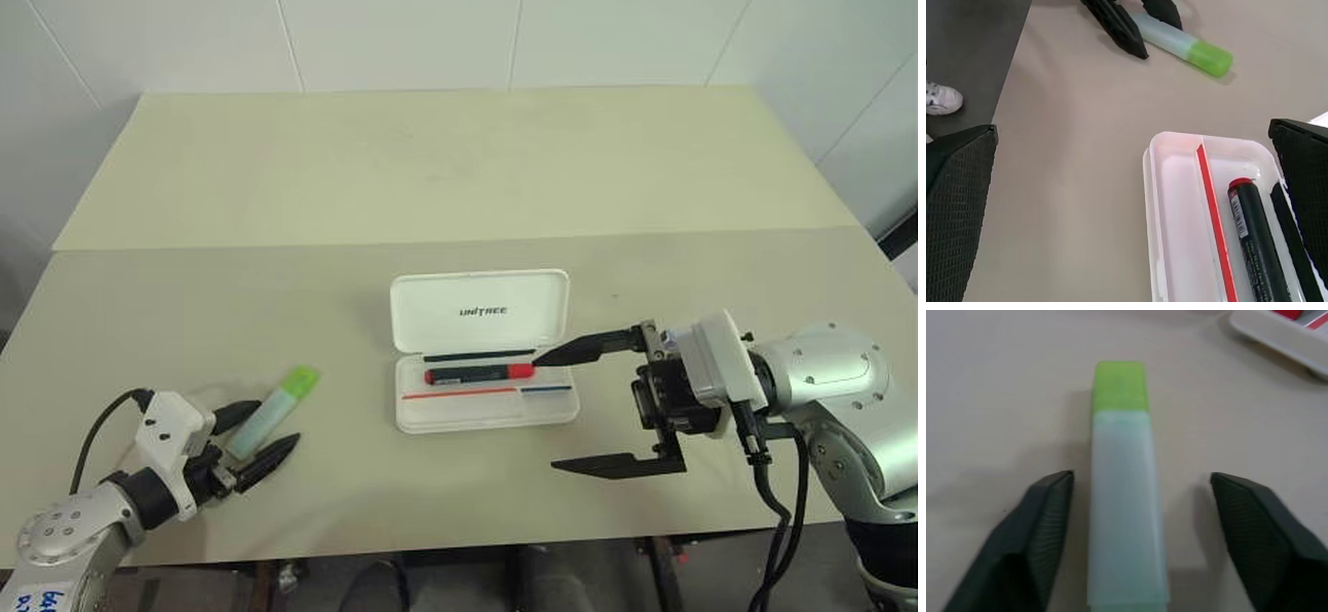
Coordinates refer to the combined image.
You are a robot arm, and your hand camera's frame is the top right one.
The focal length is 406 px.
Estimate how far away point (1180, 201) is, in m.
0.26
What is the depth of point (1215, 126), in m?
0.32
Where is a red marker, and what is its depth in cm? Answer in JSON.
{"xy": [1261, 273], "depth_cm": 21.8}
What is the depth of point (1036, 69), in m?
0.34
